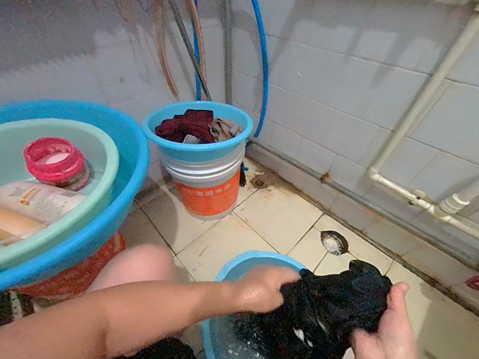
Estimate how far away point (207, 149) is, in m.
0.639
